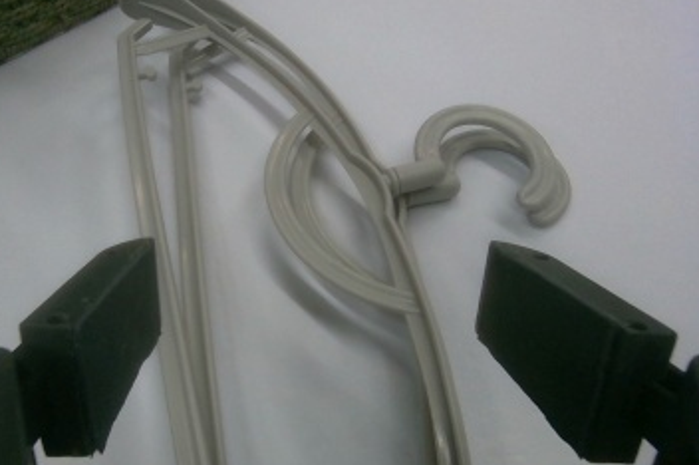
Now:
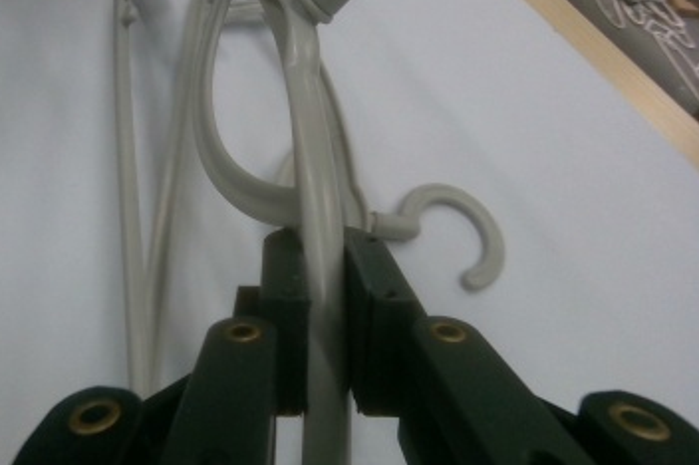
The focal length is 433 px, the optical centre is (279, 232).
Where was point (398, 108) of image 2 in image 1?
[396, 78]
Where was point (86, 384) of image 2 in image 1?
[157, 441]
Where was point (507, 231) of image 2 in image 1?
[561, 153]
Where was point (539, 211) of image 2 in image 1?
[590, 121]
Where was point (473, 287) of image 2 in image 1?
[543, 224]
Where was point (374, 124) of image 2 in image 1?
[377, 101]
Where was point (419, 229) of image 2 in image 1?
[459, 182]
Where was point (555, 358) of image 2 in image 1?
[680, 267]
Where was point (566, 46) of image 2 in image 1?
out of view
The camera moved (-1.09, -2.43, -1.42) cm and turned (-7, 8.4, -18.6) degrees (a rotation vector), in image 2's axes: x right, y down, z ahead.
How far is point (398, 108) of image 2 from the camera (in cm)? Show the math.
In image 1: (396, 78)
Lens distortion: small
Corrected for the turn = (396, 78) rotated by (7, -8.4, 18.6) degrees = (386, 60)
Parallax in y = 60 − 108 = -48 px
Pixels from centre = 60 − 232 = -172 px
Depth = (focal length × move down − pixels from centre × move ahead) / parallax = (433 × (-2.43) − (-172) × (-1.42)) / (-48) = (-1052.19 − 244.24) / (-48) = -1296.43 / (-48) = 27.0 cm
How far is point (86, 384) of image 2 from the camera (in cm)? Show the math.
In image 1: (157, 441)
Lens distortion: small
Corrected for the turn = (157, 441) rotated by (7, -8.4, 18.6) degrees = (39, 331)
Parallax in y = 331 − 384 = -53 px
Pixels from centre = 331 − 232 = 99 px
Depth = (focal length × move down − pixels from centre × move ahead) / parallax = (433 × (-2.43) − 99 × (-1.42)) / (-53) = (-1052.19 − (-140.58)) / (-53) = -911.61 / (-53) = 17.2 cm
